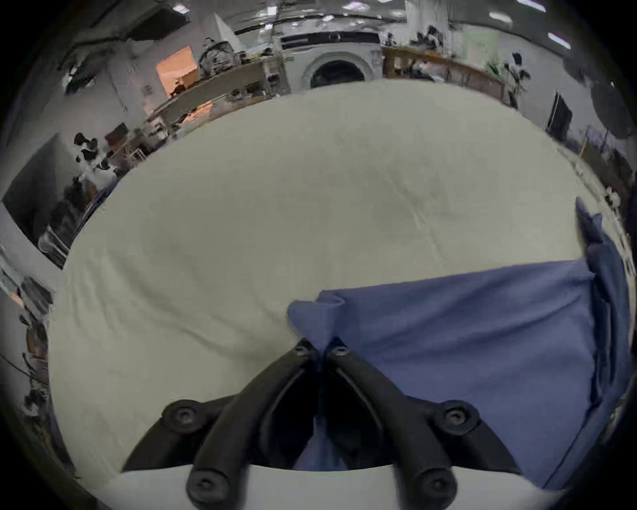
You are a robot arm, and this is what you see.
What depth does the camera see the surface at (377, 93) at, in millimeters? 341 millimeters
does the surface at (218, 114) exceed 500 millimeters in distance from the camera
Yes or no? yes
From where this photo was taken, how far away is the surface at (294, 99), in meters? 0.392 meters
